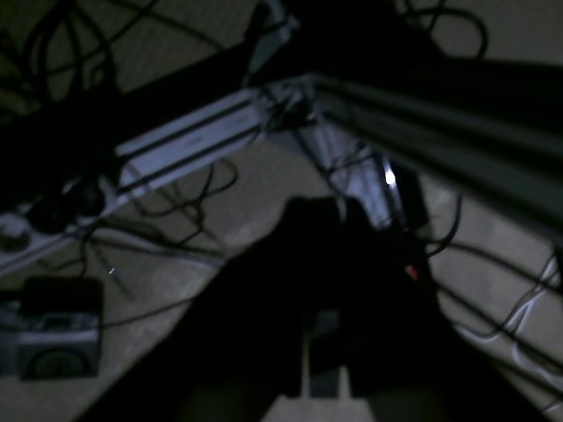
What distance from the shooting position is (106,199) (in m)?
0.491

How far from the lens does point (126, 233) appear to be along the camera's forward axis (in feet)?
1.964

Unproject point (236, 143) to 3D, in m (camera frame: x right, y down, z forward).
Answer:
(-0.046, -0.071, 0.522)

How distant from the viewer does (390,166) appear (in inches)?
23.44

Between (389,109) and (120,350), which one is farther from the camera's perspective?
(120,350)

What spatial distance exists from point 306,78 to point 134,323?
1.308 ft

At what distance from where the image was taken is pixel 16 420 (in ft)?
2.148

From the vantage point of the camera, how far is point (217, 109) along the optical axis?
503 mm

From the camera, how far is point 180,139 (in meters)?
0.503

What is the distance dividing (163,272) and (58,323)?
13.5 centimetres

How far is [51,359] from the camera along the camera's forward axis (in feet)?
1.947

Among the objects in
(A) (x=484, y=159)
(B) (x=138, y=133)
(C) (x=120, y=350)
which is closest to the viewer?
(A) (x=484, y=159)

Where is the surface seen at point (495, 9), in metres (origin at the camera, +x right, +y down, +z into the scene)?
(0.294, -0.276, 0.649)

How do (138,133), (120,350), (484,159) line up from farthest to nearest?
(120,350)
(138,133)
(484,159)

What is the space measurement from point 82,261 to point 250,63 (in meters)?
0.318

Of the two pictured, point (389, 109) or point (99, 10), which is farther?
point (99, 10)

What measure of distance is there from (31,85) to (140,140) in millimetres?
125

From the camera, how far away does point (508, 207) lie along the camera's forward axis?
0.762 ft

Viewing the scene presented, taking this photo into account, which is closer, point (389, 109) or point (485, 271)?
point (389, 109)

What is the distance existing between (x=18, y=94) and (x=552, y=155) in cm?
50.1

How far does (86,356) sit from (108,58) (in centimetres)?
35.4

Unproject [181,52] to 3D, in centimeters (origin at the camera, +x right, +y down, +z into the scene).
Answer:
(-10.5, -16.9, 53.6)

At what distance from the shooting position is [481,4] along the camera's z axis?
0.642m
